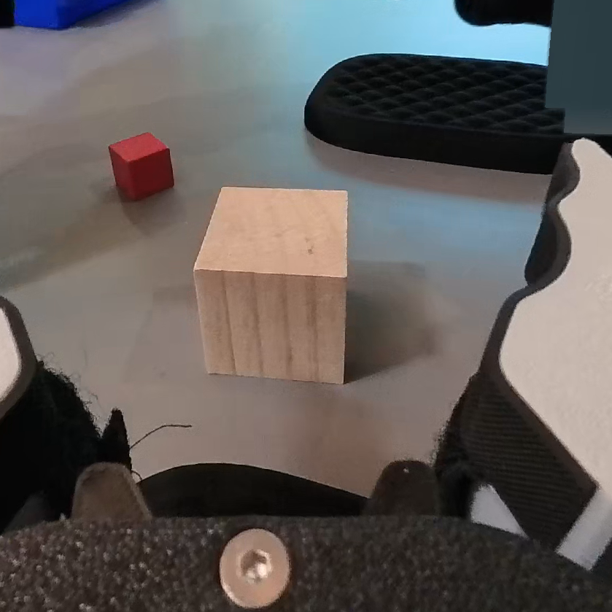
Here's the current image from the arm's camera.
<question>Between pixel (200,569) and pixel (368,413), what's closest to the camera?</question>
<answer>pixel (200,569)</answer>
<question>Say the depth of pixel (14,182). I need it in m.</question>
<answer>approximately 0.322 meters</answer>
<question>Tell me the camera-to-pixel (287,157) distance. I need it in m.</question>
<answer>approximately 0.341 meters</answer>
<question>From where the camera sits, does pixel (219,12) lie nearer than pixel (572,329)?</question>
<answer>no</answer>
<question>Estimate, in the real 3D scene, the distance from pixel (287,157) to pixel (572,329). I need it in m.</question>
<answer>approximately 0.279 meters</answer>
